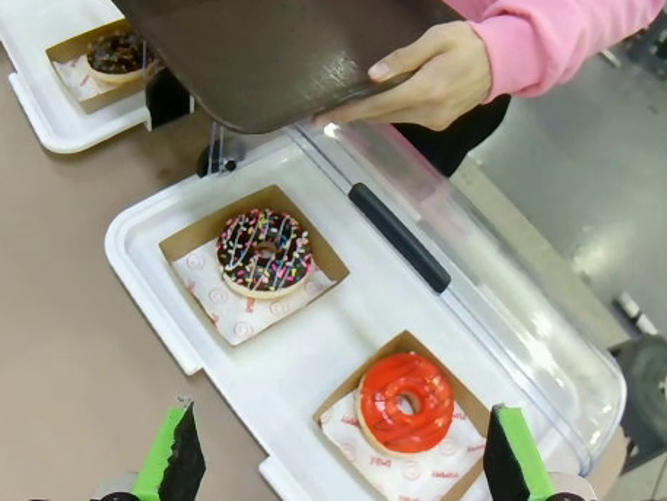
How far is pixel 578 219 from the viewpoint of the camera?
2065 millimetres

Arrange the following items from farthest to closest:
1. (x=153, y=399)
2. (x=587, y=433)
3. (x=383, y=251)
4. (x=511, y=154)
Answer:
(x=511, y=154)
(x=383, y=251)
(x=153, y=399)
(x=587, y=433)

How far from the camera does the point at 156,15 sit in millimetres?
403

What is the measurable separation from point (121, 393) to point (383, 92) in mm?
344

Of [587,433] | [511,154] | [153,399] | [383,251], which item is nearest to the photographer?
[587,433]

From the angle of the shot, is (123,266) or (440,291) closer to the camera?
(440,291)

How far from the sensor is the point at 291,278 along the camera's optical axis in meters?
0.499

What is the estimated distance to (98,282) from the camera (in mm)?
489

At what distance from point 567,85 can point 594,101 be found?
0.182 m

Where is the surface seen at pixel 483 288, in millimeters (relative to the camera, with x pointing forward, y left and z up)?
(337, -99, -24)

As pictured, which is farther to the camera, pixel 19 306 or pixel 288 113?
pixel 19 306

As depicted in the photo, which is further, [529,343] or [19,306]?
[19,306]

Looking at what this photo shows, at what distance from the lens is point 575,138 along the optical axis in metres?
2.344

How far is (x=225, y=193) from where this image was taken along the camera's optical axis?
0.562 m

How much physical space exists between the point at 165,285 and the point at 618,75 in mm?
3203

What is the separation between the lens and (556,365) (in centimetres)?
33.2

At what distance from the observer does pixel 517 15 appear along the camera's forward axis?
40.6 cm

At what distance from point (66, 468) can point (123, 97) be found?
0.424 m

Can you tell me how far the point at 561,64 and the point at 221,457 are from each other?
456mm

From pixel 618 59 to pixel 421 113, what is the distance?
3285 mm

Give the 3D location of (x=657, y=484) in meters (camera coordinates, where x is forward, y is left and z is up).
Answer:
(1.486, -1.148, -0.812)

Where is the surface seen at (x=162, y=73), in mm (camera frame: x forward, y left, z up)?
(550, 191, 199)

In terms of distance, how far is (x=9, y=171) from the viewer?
52.8cm
